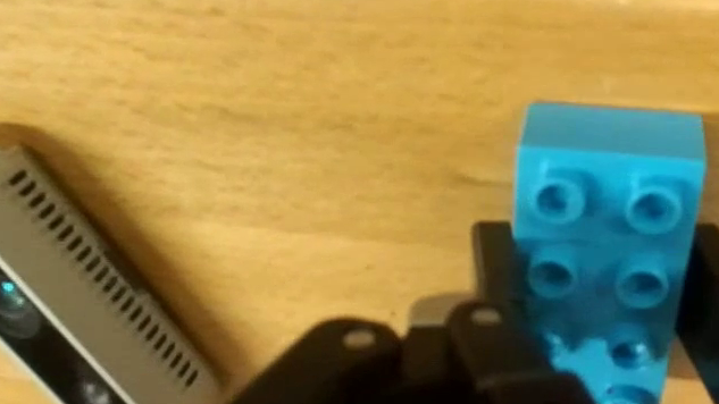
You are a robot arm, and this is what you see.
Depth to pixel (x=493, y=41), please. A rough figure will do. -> 0.16 m
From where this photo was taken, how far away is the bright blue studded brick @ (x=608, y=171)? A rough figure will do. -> 0.15 m
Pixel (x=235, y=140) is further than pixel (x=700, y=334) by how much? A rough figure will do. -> 0.04 m
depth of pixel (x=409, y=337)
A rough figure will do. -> 0.13 m
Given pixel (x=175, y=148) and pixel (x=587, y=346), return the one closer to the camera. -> pixel (x=587, y=346)
